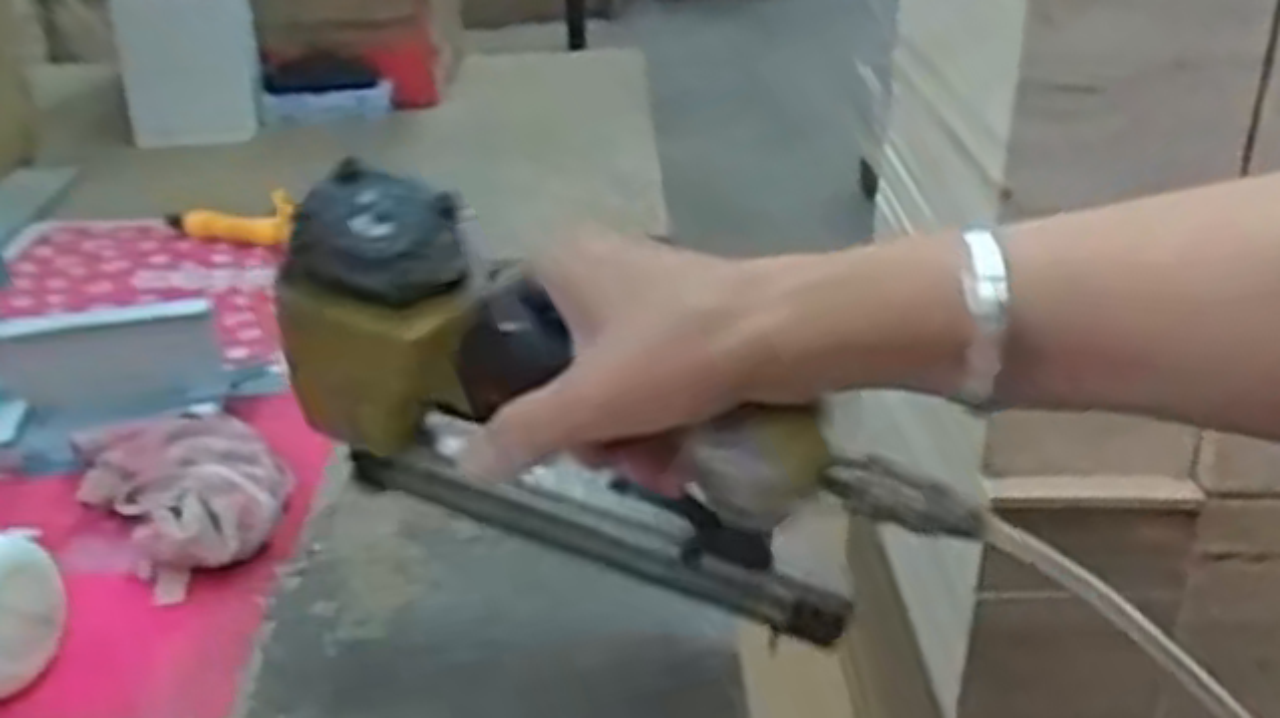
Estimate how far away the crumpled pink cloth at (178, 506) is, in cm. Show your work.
Edge pixels: (73, 438), (188, 593)
Actual size ≈ 9.7 cm
Size in the image = √((188 − 73)² + (593 − 438)²) = 193 px
Focal length ≈ 1300 px
Distance = focal length × actual size / size in the image = 1300 × 9.7 / 193 = 65.3 cm
